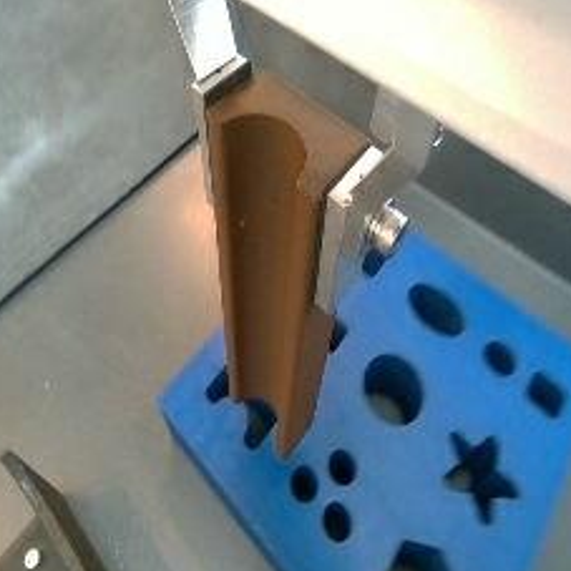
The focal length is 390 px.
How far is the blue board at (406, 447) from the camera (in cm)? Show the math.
Physical size ≈ 24.2 cm
Opposite edges: (267, 554), (555, 335)
Size in the image = √((555 - 267)² + (554 - 335)²) = 362 px
Distance = focal length × physical size / size in the image = 390 × 24.2 / 362 = 26.1 cm
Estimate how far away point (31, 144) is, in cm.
40.2
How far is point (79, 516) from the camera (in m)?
0.297
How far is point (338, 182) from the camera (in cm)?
11.2
